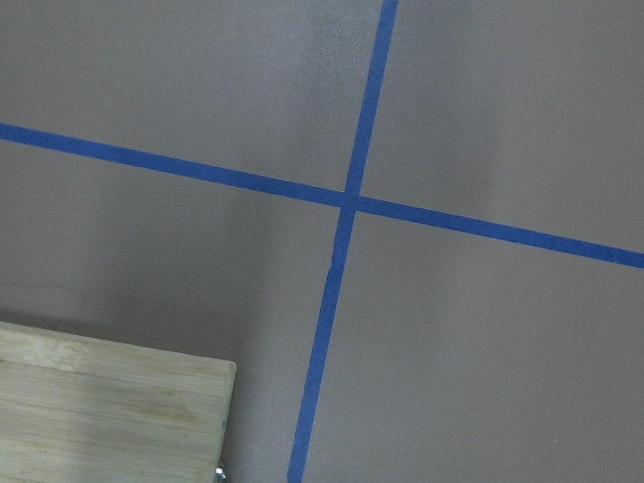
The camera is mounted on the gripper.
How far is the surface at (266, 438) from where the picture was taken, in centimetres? Somewhere near 30.6 cm.
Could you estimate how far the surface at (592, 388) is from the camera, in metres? 0.319 m or so.
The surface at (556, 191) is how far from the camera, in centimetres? Its depth is about 32.0 cm.
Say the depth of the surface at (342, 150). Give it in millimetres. The surface at (342, 150) sits about 312 mm away.
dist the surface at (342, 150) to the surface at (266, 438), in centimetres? Looks like 19.8 cm.
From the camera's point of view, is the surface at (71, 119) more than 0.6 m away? no
